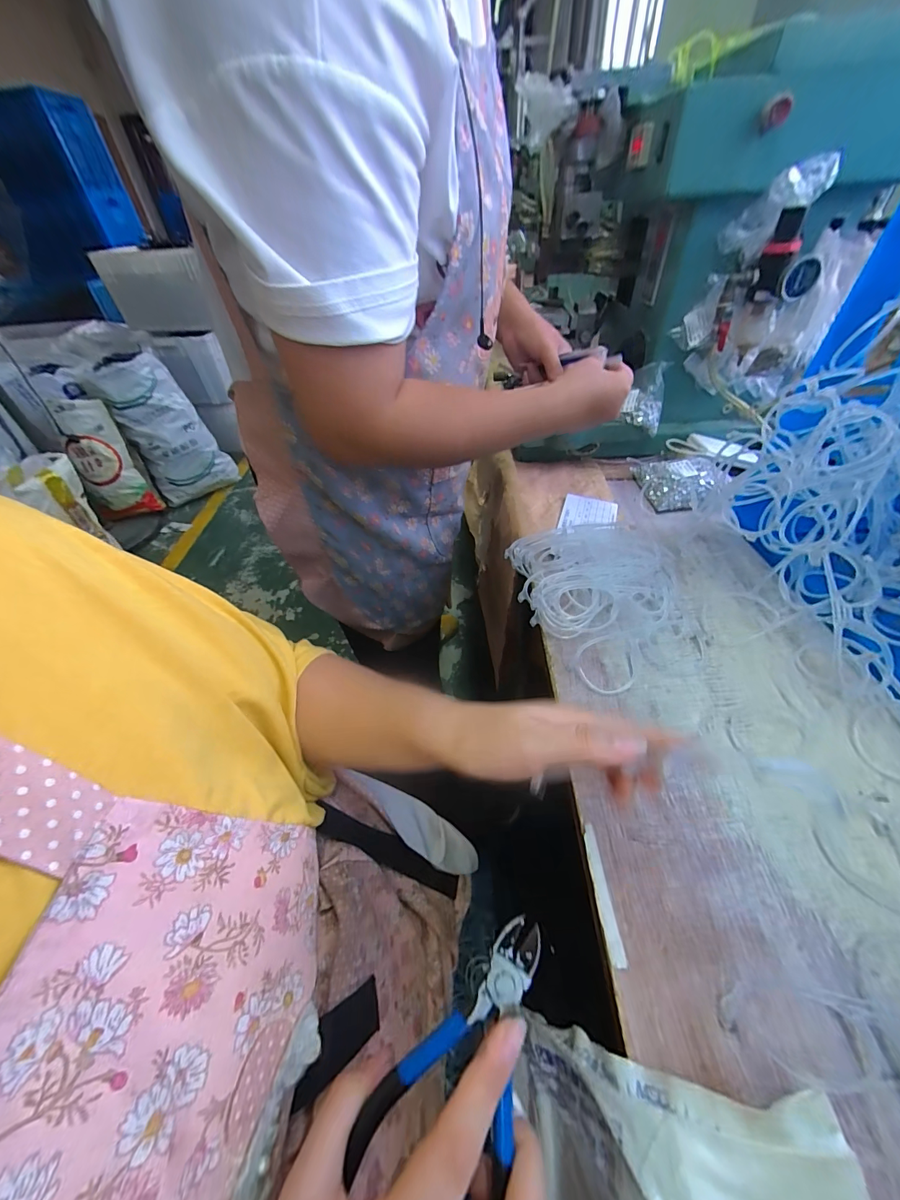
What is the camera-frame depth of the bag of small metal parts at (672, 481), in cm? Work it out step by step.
Edges: (636, 483), (725, 475)
Physical size parallel to the image plane ≈ 13.1 cm
Apparent size = sqrt((725 - 636)^2 + (483 - 475)^2) = 89 px
Focal length ≈ 400 px
Distance from the camera = focal length * physical size / apparent size = 400 * 13.1 / 89 = 58.9 cm
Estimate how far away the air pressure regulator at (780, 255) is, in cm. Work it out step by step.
Edges: (800, 207), (756, 303)
Physical size parallel to the image plane ≈ 12.5 cm
Apparent size = sqrt((800 - 756)^2 + (303 - 207)^2) = 106 px
Distance from the camera = focal length * physical size / apparent size = 400 * 12.5 / 106 = 47.2 cm
